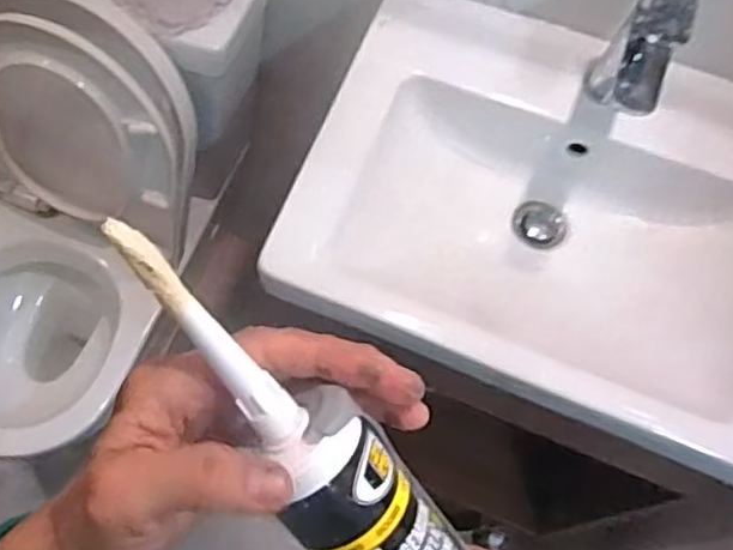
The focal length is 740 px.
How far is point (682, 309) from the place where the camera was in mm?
893

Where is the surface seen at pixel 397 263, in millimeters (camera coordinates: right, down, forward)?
(29, -12, 868)

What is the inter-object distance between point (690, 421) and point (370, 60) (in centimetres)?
51.0

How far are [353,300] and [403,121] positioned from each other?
0.222 meters

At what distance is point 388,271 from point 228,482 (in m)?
0.626

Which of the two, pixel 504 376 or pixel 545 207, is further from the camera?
pixel 545 207

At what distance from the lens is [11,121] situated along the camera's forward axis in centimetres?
113.6

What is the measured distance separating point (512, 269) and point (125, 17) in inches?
22.38

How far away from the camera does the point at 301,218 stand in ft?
2.671

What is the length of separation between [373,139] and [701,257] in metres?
0.382

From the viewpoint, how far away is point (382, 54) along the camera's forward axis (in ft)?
3.000

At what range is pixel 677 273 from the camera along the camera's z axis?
3.015 feet

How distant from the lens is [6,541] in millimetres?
277

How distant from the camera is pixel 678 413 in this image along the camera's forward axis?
2.622ft

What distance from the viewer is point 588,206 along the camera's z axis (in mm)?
964

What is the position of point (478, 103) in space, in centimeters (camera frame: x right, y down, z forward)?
(12.1, -19.6, 91.4)

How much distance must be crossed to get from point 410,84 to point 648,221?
31.7cm

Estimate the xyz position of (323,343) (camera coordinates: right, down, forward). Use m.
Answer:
(-0.017, 0.026, 0.277)

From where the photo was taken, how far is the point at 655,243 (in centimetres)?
93.7
